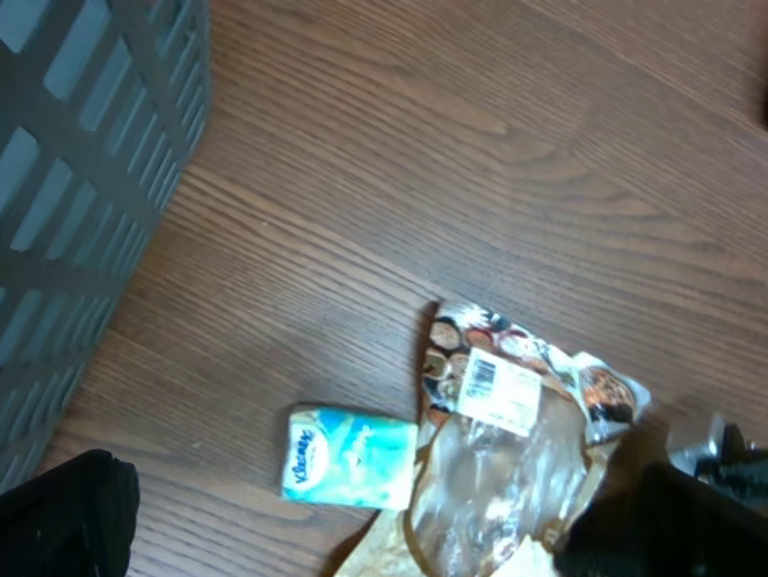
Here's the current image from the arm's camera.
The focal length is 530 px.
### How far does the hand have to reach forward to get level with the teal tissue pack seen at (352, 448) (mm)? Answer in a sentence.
The fingertips would draw level with the teal tissue pack seen at (352, 448) after a forward move of 167 mm.

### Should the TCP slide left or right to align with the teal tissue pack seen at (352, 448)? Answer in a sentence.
In the photo, the teal tissue pack seen at (352, 448) is found to the left of the gripper.

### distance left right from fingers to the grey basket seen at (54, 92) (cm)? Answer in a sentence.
The side-to-side move that centers the gripper on the grey basket seen at (54, 92) is 7.9 cm to the left.

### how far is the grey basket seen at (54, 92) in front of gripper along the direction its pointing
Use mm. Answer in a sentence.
The gripper's remaining advance to be level with the grey basket seen at (54, 92) is 67 mm.

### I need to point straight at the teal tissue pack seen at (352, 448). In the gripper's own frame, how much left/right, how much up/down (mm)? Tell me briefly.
It's 15 mm to the left and 143 mm down.

